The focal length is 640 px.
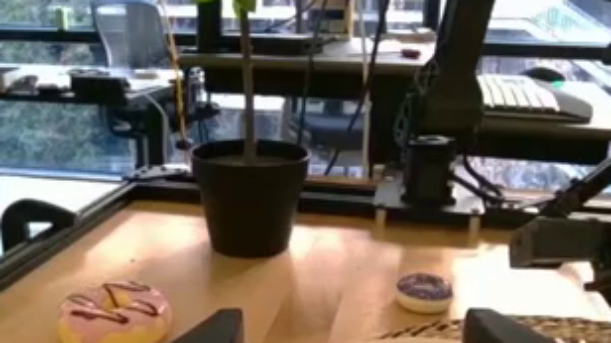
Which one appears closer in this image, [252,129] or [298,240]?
[252,129]

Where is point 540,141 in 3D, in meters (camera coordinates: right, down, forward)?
(0.360, -0.044, 0.992)

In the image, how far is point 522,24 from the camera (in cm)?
281.3

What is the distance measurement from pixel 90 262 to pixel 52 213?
0.08 meters

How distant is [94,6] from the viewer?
9.125 ft

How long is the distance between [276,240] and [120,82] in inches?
56.23

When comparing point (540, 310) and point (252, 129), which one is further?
point (252, 129)

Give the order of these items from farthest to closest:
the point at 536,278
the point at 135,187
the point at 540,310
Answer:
the point at 135,187, the point at 536,278, the point at 540,310

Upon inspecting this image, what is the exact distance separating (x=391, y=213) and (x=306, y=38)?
0.52 metres

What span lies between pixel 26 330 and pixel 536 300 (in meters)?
0.40

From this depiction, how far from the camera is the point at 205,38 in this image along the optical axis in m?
1.11

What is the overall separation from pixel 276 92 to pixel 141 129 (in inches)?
47.96

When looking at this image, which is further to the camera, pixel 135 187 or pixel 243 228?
pixel 135 187

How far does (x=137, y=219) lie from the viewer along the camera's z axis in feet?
2.29

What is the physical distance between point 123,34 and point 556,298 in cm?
251.2

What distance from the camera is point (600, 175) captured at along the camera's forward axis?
703 millimetres

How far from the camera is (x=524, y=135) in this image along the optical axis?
99.2 centimetres

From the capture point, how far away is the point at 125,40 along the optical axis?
2749mm

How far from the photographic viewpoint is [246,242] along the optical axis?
586 mm

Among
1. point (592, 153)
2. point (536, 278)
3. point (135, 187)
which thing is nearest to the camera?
point (536, 278)

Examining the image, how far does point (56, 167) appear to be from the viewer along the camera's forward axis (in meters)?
3.46

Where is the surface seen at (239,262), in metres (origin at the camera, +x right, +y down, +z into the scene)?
(-0.061, 0.085, 0.589)

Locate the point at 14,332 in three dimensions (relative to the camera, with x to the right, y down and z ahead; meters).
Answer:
(-0.209, 0.116, 0.451)
